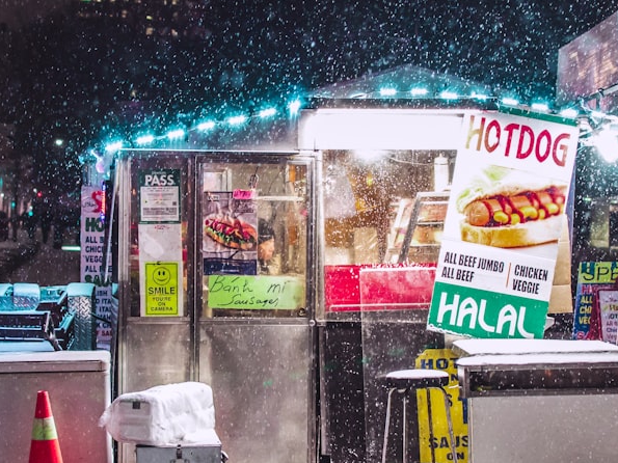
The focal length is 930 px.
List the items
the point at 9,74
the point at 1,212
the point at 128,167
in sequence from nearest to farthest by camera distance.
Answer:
the point at 128,167, the point at 9,74, the point at 1,212

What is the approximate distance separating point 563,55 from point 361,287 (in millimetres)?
3489

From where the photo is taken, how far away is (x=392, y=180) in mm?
9414

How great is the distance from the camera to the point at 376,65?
24689mm

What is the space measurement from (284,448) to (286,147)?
230 cm

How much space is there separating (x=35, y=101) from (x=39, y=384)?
159 ft

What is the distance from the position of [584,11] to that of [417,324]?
1773cm

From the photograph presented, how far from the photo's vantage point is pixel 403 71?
37.8ft

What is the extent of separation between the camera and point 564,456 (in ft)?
19.8

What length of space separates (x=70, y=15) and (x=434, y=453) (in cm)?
4664

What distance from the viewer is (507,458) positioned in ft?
19.6

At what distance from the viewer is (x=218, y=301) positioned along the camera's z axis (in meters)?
6.86

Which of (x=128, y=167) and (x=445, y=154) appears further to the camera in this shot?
(x=445, y=154)

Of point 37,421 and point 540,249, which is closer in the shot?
point 37,421

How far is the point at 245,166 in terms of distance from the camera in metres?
6.93

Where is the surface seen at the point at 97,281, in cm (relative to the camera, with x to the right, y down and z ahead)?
(-298, 71, 1319)

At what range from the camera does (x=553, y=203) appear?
271 inches

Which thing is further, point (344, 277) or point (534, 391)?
point (344, 277)

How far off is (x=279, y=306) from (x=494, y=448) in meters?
1.91

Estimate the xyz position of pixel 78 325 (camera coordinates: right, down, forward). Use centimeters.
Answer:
(-248, 102, 1008)

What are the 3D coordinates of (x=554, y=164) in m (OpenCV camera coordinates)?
(1.81, -0.50, 6.86)

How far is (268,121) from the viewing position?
7350mm

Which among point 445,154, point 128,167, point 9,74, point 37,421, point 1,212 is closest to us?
point 37,421
